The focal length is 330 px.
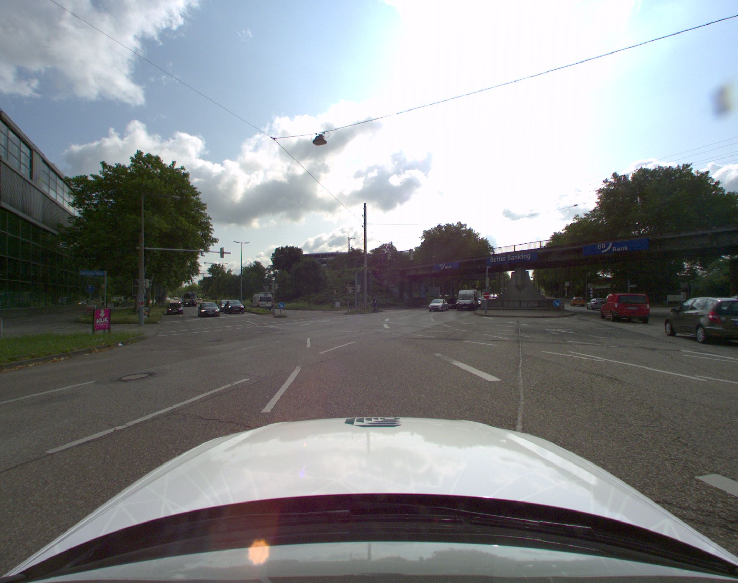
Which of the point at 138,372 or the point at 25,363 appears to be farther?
the point at 25,363

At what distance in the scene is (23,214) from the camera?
98.0ft

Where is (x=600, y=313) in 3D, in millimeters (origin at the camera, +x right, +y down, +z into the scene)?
(16751, 1597, 24332)

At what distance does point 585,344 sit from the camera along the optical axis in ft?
38.5

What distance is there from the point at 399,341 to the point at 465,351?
3.90 metres

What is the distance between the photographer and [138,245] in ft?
95.4

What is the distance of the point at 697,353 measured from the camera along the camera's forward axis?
979cm

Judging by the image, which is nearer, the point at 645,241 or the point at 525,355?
the point at 525,355

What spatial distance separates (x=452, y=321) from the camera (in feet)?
90.0

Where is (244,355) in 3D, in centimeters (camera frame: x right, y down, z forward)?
(-417, 212, 1114)

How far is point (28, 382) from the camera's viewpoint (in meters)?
8.58

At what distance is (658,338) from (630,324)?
10367mm

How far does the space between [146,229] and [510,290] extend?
3722 cm

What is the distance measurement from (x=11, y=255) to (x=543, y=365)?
1850 inches

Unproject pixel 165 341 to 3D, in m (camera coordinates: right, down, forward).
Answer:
(-11.43, 2.76, 18.69)

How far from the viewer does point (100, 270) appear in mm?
29496

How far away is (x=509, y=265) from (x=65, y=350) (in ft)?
126

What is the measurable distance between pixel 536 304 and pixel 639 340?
22.9 metres

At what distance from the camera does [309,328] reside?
76.6 ft

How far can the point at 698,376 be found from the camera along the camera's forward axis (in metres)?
6.52

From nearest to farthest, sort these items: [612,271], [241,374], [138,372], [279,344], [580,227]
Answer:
[241,374] → [138,372] → [279,344] → [612,271] → [580,227]

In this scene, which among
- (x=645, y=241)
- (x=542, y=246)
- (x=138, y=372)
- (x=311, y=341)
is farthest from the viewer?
(x=542, y=246)
